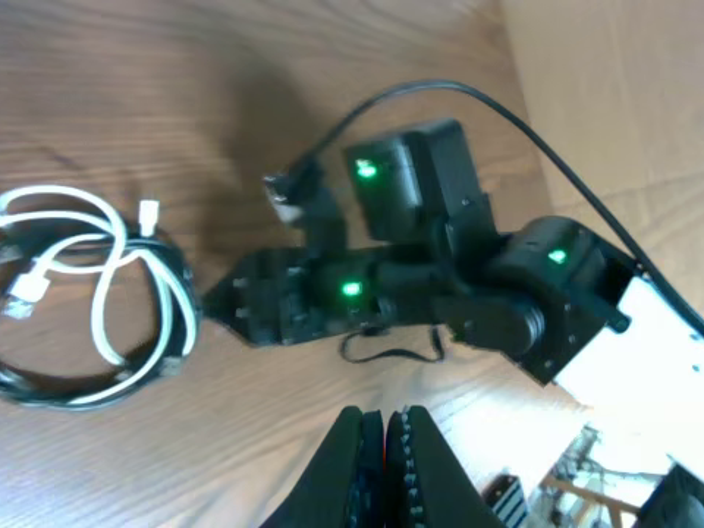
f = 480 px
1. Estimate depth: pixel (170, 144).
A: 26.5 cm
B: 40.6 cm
B
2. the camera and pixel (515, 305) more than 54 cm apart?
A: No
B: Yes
A
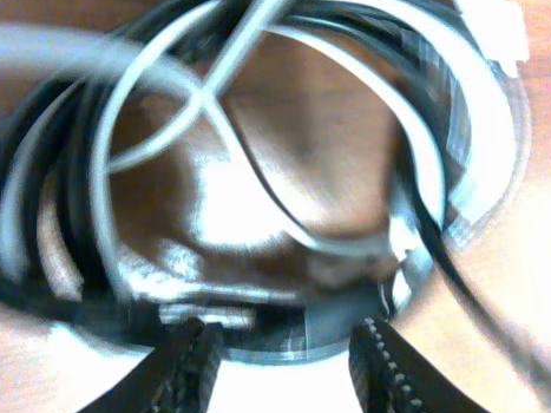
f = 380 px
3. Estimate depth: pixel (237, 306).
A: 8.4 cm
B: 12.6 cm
B
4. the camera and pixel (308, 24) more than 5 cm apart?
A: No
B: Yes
B
